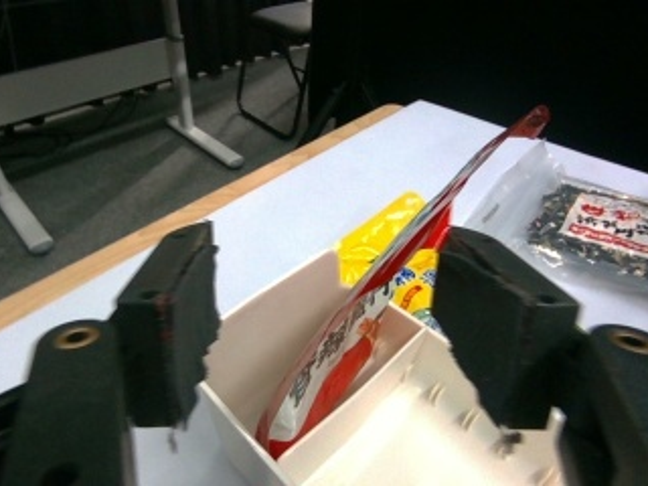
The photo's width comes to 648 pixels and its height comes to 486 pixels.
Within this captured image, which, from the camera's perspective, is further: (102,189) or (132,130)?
(132,130)

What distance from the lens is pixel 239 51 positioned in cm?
243.4

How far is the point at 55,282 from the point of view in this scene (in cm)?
37.8

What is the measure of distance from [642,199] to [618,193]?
2.2cm

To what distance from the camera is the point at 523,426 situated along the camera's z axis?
80 mm

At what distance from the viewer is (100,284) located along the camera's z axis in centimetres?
36.1

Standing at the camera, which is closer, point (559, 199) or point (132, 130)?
point (559, 199)

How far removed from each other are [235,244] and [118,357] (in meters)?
0.359

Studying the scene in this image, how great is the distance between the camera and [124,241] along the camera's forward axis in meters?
0.430

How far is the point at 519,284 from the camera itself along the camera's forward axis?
0.077 m

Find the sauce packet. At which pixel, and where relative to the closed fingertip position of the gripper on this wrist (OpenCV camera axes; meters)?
[363,335], offset (0.024, 0.048, 0.156)

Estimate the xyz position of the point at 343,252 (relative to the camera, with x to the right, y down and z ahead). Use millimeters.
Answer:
(16, 8, 397)

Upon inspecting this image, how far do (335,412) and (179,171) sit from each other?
5.198 feet

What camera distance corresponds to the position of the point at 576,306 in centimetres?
7.1

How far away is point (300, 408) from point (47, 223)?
1.484 m

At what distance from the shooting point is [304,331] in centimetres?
29.8

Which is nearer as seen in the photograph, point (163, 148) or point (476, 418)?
point (476, 418)

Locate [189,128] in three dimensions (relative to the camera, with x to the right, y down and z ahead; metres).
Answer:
(-0.574, -0.486, 1.822)
